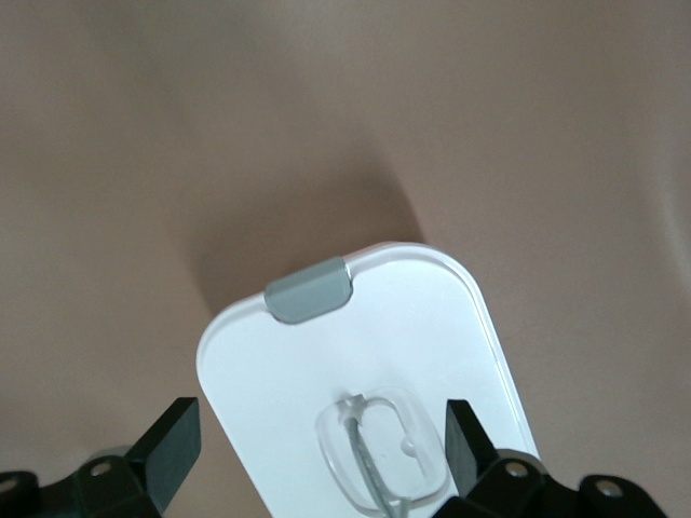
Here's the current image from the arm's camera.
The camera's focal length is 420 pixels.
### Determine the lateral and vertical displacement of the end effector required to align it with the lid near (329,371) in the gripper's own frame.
0.5 centimetres left, then 3.8 centimetres down

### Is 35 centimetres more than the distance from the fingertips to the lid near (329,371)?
yes

